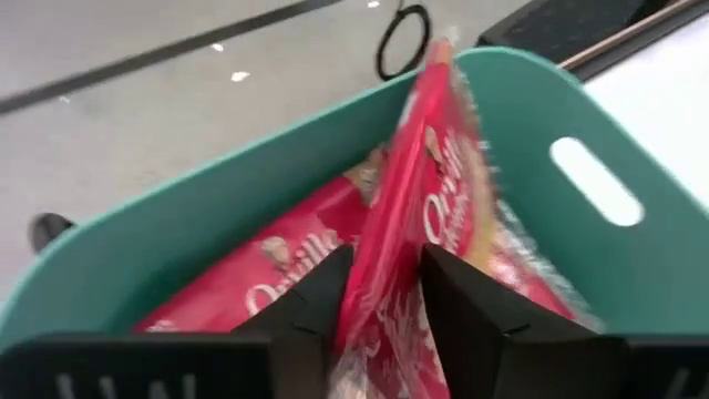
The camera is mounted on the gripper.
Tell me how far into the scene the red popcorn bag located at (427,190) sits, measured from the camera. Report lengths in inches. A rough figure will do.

4 in.

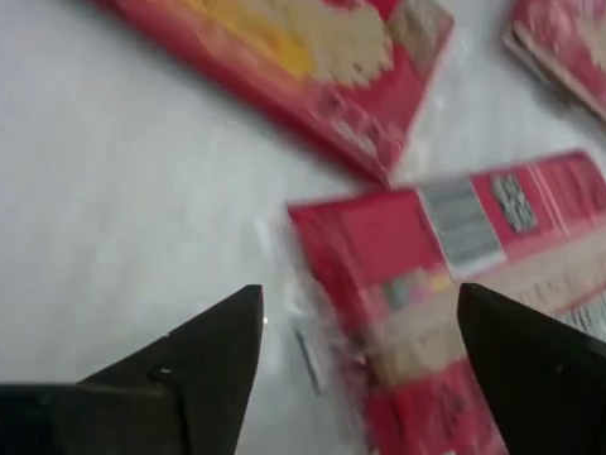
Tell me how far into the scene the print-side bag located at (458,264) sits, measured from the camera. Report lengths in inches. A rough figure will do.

6 in.

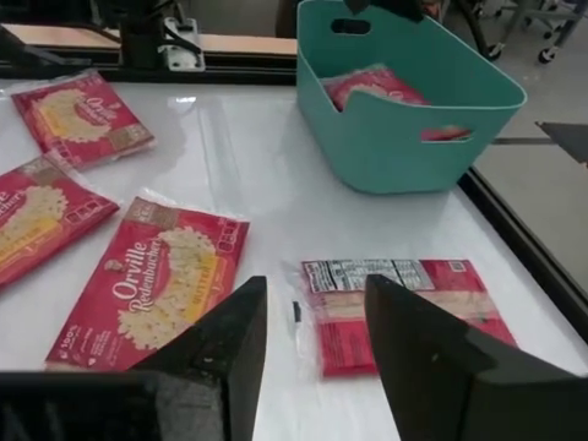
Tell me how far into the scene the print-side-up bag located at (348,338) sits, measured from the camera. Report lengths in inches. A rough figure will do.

11 in.

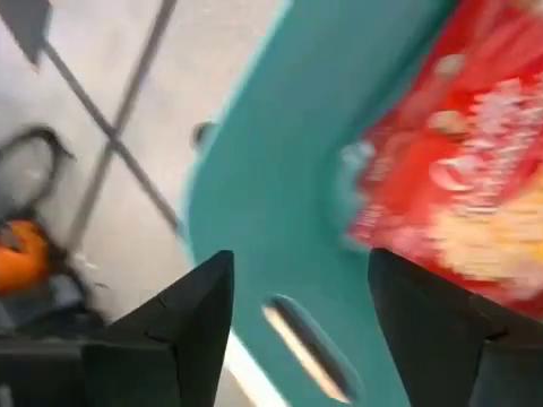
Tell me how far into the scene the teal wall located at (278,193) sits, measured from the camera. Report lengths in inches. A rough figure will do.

8 in.

